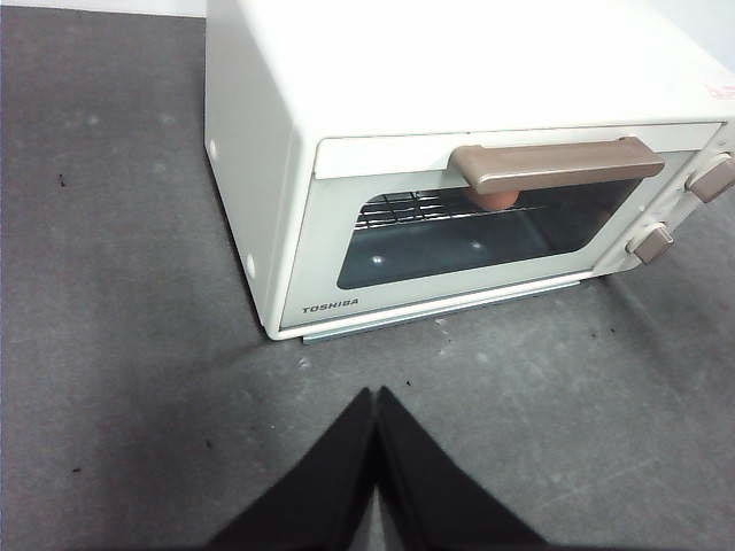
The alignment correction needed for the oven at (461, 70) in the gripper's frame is 45 mm right and 76 mm up.
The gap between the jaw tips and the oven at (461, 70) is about 220 mm.
